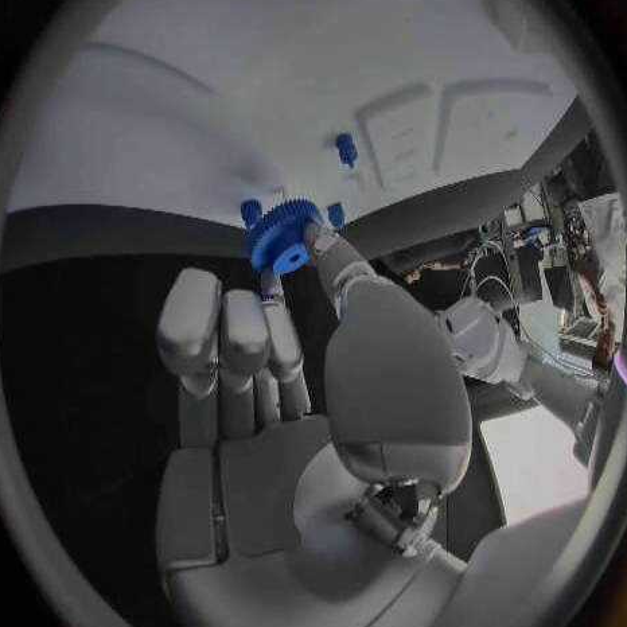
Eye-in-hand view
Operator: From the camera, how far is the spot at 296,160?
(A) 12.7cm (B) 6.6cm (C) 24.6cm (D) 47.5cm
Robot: (A) 12.7cm
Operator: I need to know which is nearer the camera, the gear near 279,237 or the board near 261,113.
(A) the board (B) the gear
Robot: (A) the board
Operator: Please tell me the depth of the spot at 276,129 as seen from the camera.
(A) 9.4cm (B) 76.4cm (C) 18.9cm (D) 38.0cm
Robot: (A) 9.4cm
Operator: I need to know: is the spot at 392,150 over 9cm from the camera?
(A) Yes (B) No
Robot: (A) Yes
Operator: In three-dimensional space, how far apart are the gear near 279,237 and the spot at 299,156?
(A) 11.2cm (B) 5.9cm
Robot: (B) 5.9cm
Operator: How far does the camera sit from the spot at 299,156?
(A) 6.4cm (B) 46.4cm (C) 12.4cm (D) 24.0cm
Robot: (C) 12.4cm
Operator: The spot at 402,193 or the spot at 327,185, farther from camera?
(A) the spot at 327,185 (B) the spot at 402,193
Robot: (B) the spot at 402,193
